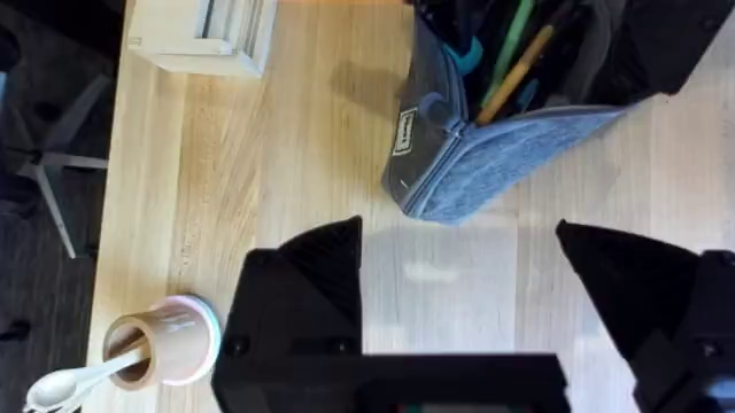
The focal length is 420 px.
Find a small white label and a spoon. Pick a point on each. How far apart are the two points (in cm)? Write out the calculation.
Small white label: at (404, 132), depth ≈ 31.5 cm
Spoon: at (62, 388), depth ≈ 30.9 cm
Difference in the image plane ≈ 31.7 cm
Depth difference = 31.5 − 30.9 = 0.6 cm
Total distance = √(difference in the image plane² + depth difference²) = √(31.7² + 0.6²) = 31.7 cm
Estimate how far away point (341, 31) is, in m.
0.393
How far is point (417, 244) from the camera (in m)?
0.353
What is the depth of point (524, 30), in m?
0.318
